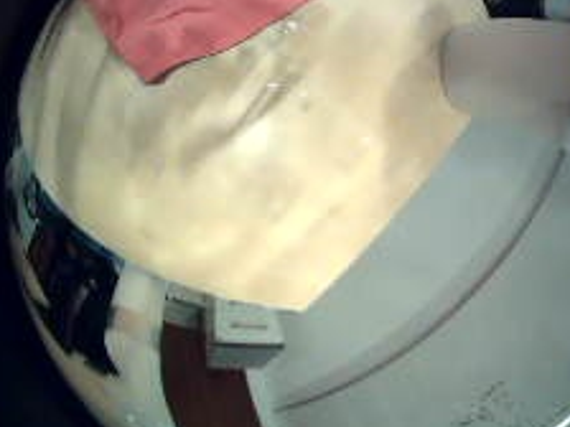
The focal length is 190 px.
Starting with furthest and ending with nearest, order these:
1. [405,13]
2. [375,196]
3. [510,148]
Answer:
[510,148]
[375,196]
[405,13]

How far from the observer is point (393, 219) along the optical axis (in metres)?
0.76

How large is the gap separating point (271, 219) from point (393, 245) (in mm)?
666

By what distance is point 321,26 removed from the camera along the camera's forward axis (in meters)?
0.15

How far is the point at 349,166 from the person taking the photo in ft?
0.83

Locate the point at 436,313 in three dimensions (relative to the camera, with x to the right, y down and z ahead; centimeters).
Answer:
(49.8, 39.3, 50.5)

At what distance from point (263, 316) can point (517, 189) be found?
1411 millimetres

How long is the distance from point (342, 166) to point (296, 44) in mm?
166

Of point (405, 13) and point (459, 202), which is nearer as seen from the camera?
point (405, 13)

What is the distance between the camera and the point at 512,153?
342 millimetres

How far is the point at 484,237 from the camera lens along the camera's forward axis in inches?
16.43

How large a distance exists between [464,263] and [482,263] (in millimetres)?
65

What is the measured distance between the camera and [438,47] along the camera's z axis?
0.15m

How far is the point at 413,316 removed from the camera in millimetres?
575

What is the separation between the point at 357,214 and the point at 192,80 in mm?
298

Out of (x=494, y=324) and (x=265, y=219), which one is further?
(x=494, y=324)

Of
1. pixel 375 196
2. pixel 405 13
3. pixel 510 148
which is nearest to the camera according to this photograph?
pixel 405 13

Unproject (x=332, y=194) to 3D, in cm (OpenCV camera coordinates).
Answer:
(6.8, -2.7, 27.5)

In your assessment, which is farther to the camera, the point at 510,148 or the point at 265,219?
the point at 510,148

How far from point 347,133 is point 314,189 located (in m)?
0.09

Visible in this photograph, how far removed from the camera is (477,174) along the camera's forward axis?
1.542 feet

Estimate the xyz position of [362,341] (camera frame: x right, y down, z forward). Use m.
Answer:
(0.292, 0.580, 0.719)

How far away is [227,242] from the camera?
294mm
